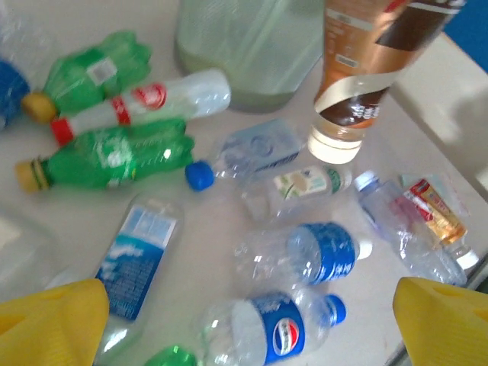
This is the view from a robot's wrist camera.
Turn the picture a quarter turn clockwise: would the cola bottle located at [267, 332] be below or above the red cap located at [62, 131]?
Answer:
Below.
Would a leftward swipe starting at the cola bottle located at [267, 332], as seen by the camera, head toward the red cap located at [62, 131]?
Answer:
Yes.
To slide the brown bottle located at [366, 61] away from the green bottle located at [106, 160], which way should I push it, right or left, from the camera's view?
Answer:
Right.
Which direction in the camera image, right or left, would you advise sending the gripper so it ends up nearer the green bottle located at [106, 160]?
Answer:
Left.
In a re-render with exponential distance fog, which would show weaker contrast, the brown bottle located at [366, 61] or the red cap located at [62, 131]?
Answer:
The red cap.
